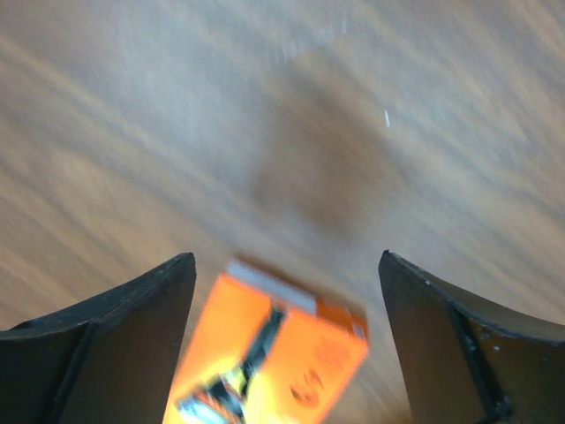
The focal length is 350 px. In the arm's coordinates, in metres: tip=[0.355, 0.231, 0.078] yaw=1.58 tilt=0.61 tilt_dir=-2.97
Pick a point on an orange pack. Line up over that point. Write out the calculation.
Orange pack: pixel (274, 355)
Going straight down, the gripper lands at: (299, 216)
Offset right in the image ≈ -0.014 m
Offset up in the image ≈ -0.087 m
Image right, in the arm's axes = (cos(yaw), sin(yaw)) = (cos(1.58), sin(1.58)) = (-0.009, 1.000)
Image up, in the arm's axes = (-sin(yaw), cos(yaw)) = (-1.000, -0.009)
Move = offset right * image right + offset up * image up = -0.014 * (-0.009, 1.000) + (-0.087) * (-1.000, -0.009) = (0.087, -0.013) m
Target = tip + move = (0.355, 0.231) + (0.087, -0.013) = (0.442, 0.218) m
Distance to move = sqrt(0.087^2 + (-0.013)^2) = 0.088 m
Already lined up (within 0.02 m)? 0.088 >= 0.02, so no
